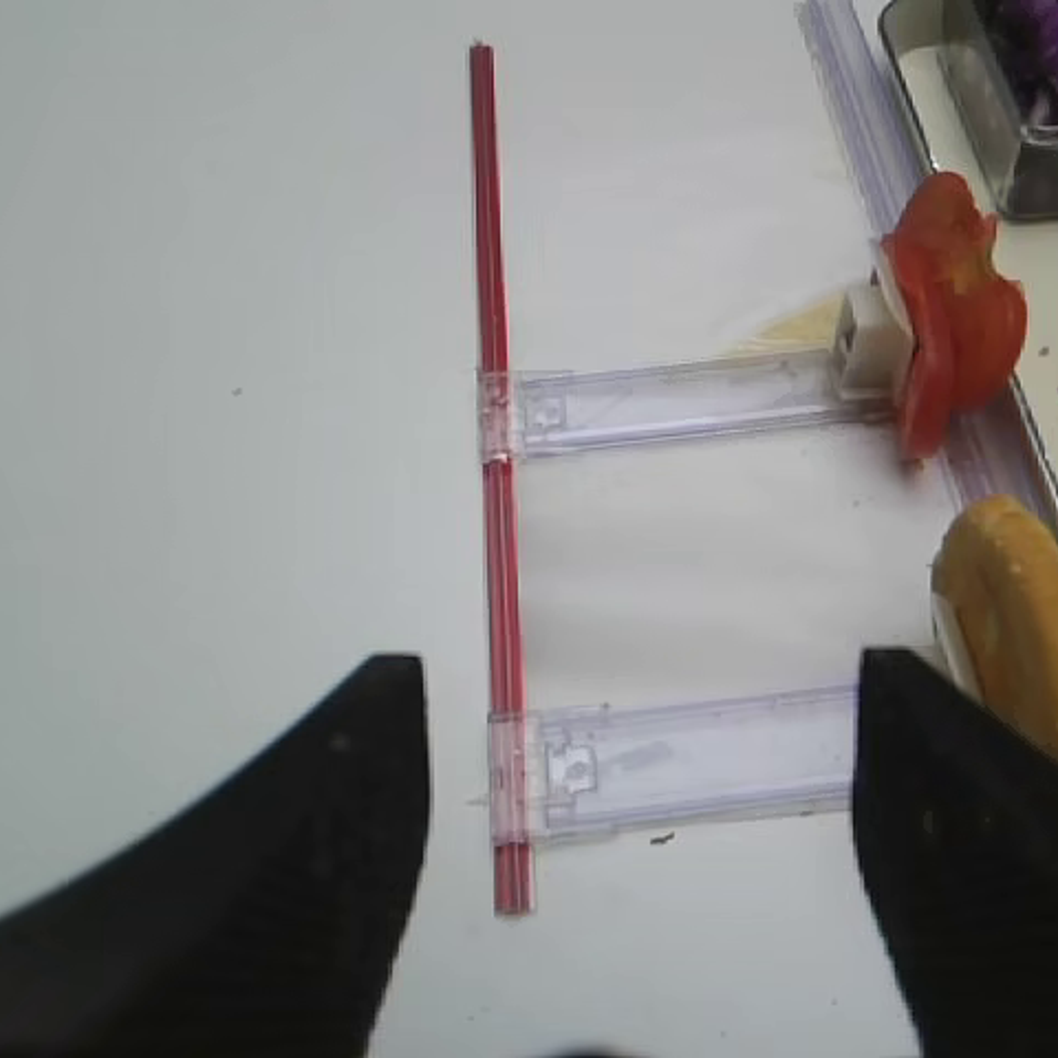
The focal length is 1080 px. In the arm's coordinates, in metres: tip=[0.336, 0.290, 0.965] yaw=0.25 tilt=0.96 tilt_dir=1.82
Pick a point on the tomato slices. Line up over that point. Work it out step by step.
Tomato slices: at (955, 333)
Where the gripper would land: (635, 994)
Gap right in the picture ≈ 0.093 m
Gap up in the picture ≈ 0.161 m
Picture right, in the arm's axes = (cos(yaw), sin(yaw)) = (cos(0.25), sin(0.25)) = (0.969, 0.247)
Picture up, in the arm's axes = (-sin(yaw), cos(yaw)) = (-0.247, 0.969)
Move = gap right × picture right + gap up × picture up = 0.093 × (0.969, 0.247) + 0.161 × (-0.247, 0.969) = (0.050, 0.179) m
Target = tip + move = (0.336, 0.290) + (0.050, 0.179) = (0.386, 0.469) m
Distance to move = √(0.050² + 0.179²) = 0.186 m
Lined up before moving (within 0.02 m)? 0.186 ≥ 0.02, so no
